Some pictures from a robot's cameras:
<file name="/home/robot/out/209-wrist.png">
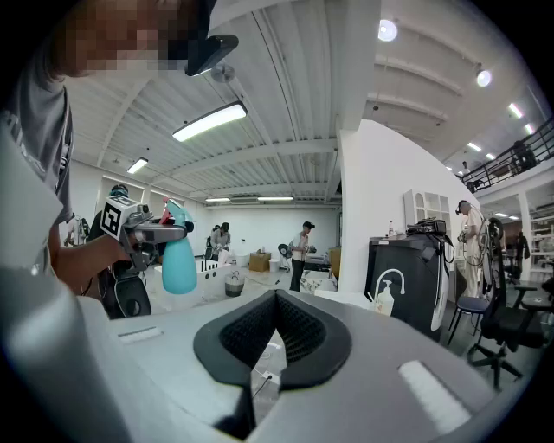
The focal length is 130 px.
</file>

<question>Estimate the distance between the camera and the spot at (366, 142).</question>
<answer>2.05 m</answer>
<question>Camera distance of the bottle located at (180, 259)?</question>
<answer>0.24 m</answer>
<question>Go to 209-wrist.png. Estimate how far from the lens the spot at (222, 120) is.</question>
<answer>1.23 m</answer>
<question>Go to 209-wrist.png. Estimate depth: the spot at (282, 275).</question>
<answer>4.10 m</answer>
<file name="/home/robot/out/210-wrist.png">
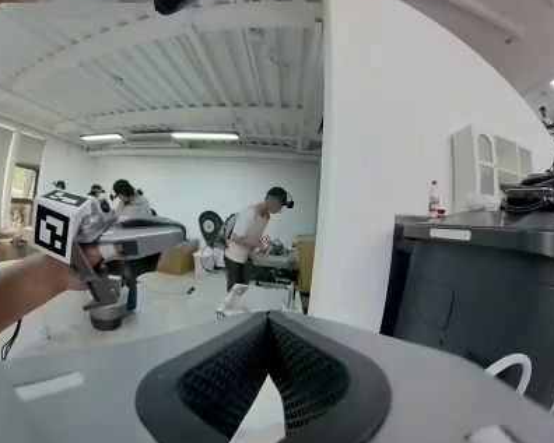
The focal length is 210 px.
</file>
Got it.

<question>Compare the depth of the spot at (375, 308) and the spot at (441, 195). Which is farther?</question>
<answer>the spot at (441, 195)</answer>
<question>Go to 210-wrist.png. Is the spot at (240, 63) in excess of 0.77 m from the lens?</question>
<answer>yes</answer>
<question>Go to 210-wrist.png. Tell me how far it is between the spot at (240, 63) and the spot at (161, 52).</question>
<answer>0.85 m</answer>
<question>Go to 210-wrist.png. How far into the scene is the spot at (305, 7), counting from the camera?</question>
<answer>1.11 m</answer>
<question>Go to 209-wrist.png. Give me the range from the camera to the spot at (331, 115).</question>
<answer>1.39 m</answer>
